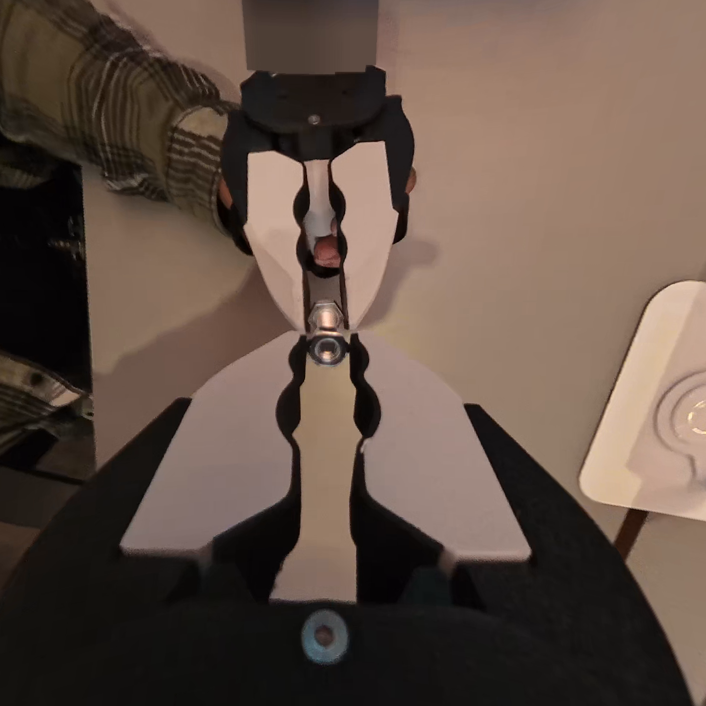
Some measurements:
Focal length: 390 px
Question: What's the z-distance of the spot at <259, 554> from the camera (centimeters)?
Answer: 6.8 cm

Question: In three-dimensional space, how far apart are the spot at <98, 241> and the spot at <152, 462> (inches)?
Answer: 14.7 in

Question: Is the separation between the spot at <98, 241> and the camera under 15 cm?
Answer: no

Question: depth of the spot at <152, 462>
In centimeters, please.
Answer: 7.4 cm

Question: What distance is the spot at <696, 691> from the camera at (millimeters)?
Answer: 486 mm

